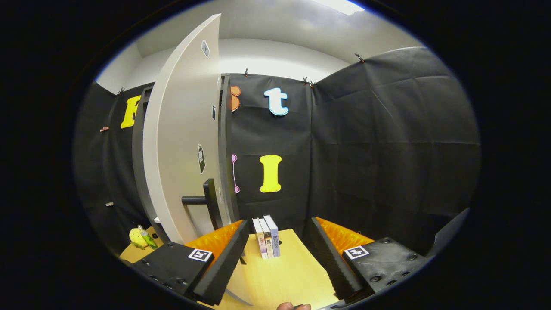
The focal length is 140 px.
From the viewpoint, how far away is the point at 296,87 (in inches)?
40.36

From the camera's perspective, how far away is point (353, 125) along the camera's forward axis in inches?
30.62

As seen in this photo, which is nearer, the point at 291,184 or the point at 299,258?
the point at 299,258

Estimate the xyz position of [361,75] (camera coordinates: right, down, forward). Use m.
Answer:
(0.526, -0.623, 0.617)

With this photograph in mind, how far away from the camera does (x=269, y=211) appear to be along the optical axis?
39.91 inches

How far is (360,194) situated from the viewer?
743 mm

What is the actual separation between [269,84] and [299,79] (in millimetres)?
313

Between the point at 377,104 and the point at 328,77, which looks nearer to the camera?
the point at 377,104

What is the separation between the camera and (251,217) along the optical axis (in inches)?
37.90

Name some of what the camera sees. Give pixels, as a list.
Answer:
- upright door handle [212, 204]
- part-open cabinet door [181, 142]

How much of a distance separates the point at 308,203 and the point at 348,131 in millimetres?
722

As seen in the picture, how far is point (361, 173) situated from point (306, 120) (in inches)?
24.40

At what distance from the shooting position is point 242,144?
90.8 cm

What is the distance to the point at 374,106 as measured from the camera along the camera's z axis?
0.61 meters

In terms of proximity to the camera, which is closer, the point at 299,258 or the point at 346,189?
the point at 299,258

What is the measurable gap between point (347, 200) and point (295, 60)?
145.0 centimetres

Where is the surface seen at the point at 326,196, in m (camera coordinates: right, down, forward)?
(0.361, 0.312, 1.011)

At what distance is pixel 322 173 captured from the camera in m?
1.04
